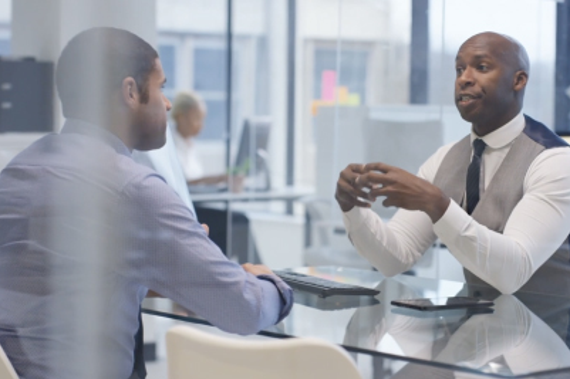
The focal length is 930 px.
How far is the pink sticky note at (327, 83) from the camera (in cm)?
447.7
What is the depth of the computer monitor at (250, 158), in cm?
463.3
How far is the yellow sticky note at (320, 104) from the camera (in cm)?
451.6
